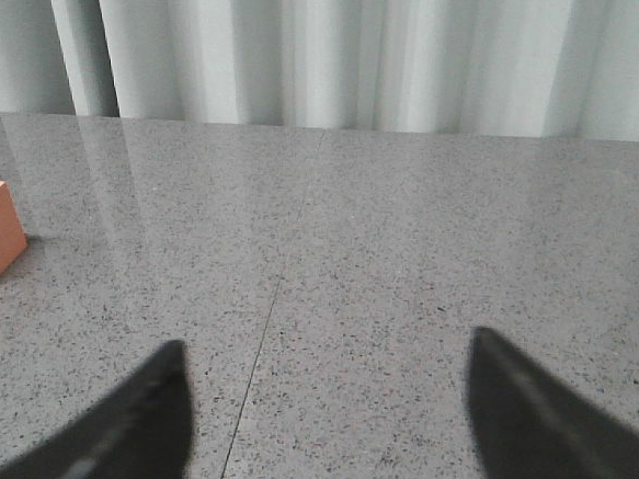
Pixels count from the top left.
Tell me if the spot at pixel [228, 321] is nearer to the camera than 80 centimetres. True or false?
True.

Depth estimate for the spot at pixel [580, 34], please.
62.9 centimetres.

Looking at this photo, what's the depth of the spot at pixel [237, 143]?
65.6 centimetres.

Estimate depth: the spot at pixel [254, 182].
56.8 centimetres.

Report the depth value at the spot at pixel [166, 452].
9.6 centimetres.

Measure the straight-line distance from the spot at pixel [254, 182] to the spot at pixel [237, 143].
11.0 centimetres.

The spot at pixel [584, 95] is how far from the camera?
68.3 centimetres.

